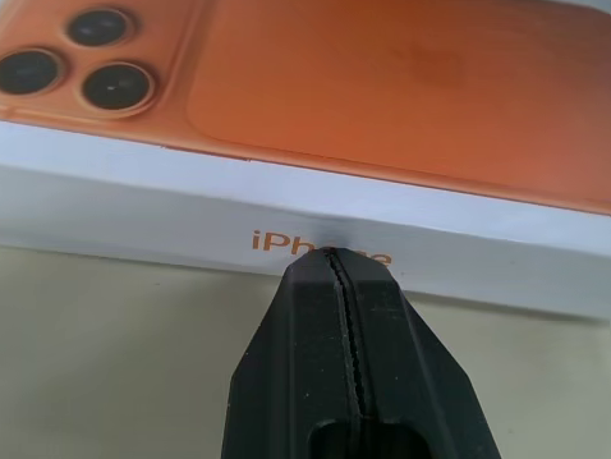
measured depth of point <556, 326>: 13 cm
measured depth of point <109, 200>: 9 cm
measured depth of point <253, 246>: 10 cm
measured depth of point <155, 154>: 9 cm
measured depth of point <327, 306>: 7 cm
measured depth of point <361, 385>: 6 cm
